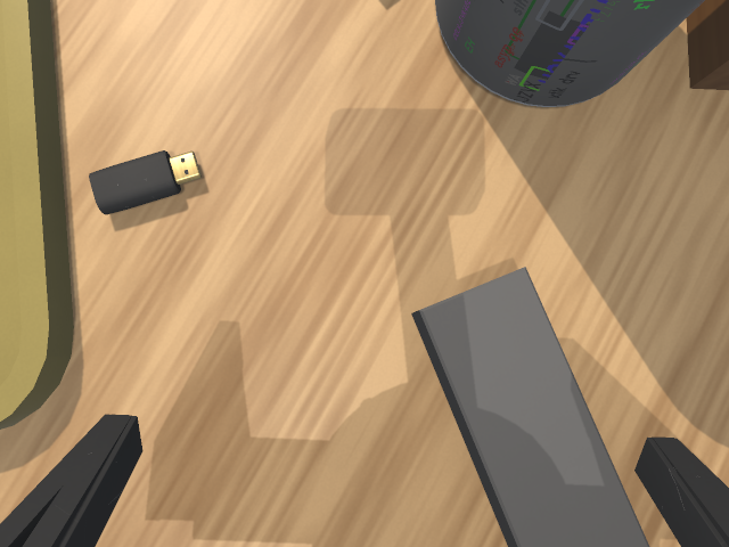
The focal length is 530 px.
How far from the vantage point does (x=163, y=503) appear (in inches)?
5.61

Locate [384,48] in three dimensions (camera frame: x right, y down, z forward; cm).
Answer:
(0.6, -6.9, 16.1)

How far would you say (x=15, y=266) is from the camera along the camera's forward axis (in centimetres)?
14.6

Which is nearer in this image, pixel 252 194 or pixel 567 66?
pixel 567 66

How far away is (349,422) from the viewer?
14.7cm

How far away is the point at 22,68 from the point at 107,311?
0.070 m

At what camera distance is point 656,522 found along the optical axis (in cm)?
14.6

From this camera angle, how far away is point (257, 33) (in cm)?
16.0

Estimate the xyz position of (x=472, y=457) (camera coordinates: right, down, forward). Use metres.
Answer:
(0.029, 0.050, 0.144)

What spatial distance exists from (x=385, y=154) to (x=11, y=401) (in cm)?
11.9

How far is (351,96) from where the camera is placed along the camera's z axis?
15.9cm

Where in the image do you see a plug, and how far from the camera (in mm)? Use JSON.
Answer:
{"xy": [142, 180], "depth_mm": 146}

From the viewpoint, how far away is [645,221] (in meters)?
0.157

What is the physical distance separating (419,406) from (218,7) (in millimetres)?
133

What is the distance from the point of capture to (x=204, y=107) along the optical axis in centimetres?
15.7

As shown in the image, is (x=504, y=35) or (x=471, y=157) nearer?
(x=504, y=35)

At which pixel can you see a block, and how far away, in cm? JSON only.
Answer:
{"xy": [525, 418], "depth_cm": 13.1}

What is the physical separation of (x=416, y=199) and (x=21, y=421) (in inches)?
4.95

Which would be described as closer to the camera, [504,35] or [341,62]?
[504,35]
